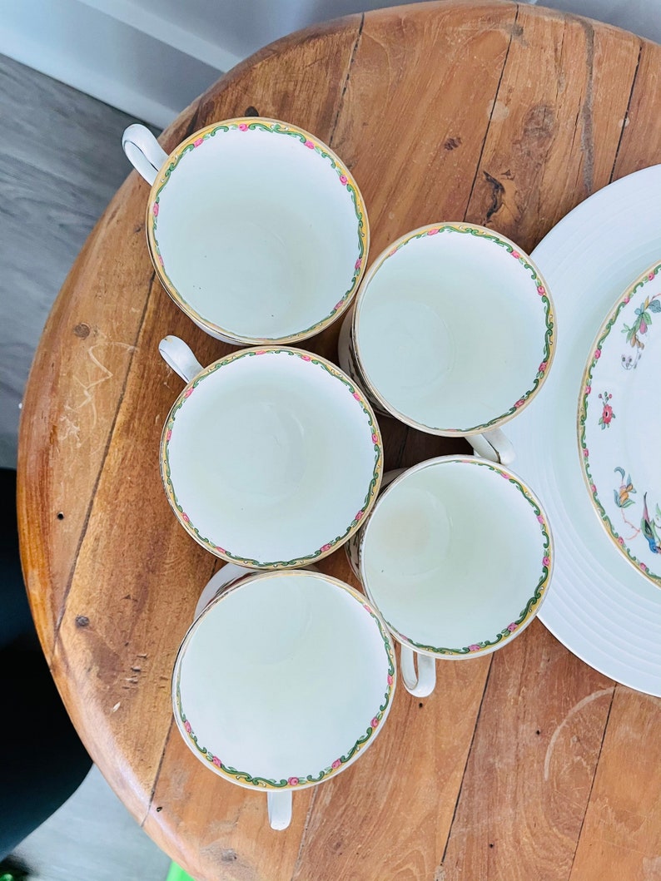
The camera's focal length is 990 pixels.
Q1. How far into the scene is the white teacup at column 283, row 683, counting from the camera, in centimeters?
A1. 37.7 cm

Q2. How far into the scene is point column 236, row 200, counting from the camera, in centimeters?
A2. 37.8 cm

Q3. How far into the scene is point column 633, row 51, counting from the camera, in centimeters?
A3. 41.6 cm

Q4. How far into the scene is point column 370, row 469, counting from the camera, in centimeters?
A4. 36.3 cm

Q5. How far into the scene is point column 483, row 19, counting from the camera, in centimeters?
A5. 40.3 cm

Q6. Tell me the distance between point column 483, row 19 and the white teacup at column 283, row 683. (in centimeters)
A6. 27.8 cm

